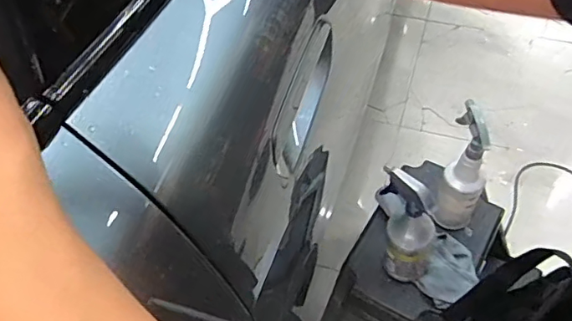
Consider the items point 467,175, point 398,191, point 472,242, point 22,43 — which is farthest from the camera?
point 472,242

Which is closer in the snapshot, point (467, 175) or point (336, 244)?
point (467, 175)

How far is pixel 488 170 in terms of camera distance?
1828 millimetres

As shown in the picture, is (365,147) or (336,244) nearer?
(336,244)

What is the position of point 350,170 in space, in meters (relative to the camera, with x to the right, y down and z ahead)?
(0.250, 0.037, 2.015)

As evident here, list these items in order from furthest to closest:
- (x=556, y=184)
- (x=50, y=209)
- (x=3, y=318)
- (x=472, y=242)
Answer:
(x=556, y=184) > (x=472, y=242) > (x=50, y=209) > (x=3, y=318)

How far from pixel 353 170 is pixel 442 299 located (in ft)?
3.264

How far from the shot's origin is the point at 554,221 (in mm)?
1762

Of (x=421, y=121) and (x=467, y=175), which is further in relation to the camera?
(x=421, y=121)

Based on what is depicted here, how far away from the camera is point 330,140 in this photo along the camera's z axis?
1998 millimetres

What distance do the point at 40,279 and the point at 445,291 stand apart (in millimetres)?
982

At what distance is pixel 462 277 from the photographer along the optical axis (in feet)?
3.445

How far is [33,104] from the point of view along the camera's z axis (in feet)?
1.256

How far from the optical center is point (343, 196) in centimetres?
202.6

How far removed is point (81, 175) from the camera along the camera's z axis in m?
0.378

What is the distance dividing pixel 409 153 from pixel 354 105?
27.7cm

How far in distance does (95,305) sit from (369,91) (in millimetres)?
1800

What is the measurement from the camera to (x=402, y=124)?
1.945m

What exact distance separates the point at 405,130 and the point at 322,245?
0.607m

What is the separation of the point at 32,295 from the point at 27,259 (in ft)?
0.045

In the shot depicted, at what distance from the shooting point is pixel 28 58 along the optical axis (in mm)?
379

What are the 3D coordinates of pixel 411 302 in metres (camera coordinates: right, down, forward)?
(0.257, 0.291, 1.074)

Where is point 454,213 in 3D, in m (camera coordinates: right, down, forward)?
(0.351, 0.111, 1.091)
